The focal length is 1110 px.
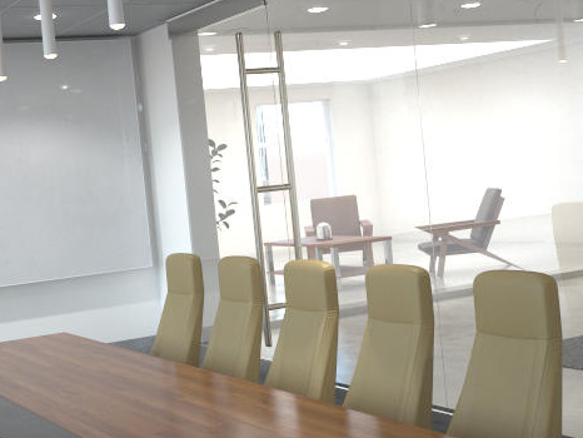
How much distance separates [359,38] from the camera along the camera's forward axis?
833cm

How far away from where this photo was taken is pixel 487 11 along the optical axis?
23.3 feet

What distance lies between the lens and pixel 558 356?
4374 millimetres

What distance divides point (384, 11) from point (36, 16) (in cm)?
357

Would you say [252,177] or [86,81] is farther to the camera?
[86,81]

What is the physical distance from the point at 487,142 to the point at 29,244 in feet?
18.7

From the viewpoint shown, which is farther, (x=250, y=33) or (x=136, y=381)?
(x=250, y=33)

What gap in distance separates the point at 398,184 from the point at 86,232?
14.9 feet

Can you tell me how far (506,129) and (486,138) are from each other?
0.20 meters

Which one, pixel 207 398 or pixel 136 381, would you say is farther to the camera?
pixel 136 381

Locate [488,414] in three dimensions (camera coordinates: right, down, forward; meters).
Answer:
(0.79, 0.79, 4.56)

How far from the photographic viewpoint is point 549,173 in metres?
6.78

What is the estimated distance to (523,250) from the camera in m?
7.06

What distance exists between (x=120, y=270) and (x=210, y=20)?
3.12 metres

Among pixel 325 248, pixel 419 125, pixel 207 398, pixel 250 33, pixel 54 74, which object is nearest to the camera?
pixel 207 398

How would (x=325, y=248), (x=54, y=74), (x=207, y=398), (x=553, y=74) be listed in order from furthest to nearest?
1. (x=54, y=74)
2. (x=325, y=248)
3. (x=553, y=74)
4. (x=207, y=398)

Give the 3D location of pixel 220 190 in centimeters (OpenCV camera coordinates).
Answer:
(-68, -27, 1058)

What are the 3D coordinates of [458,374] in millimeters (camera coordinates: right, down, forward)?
(1140, 1069, 7750)

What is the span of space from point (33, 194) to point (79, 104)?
1080 millimetres

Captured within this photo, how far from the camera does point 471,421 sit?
465cm

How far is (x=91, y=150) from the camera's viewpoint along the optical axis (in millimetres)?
11600

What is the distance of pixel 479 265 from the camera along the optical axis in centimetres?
743

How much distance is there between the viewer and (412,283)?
16.7 feet
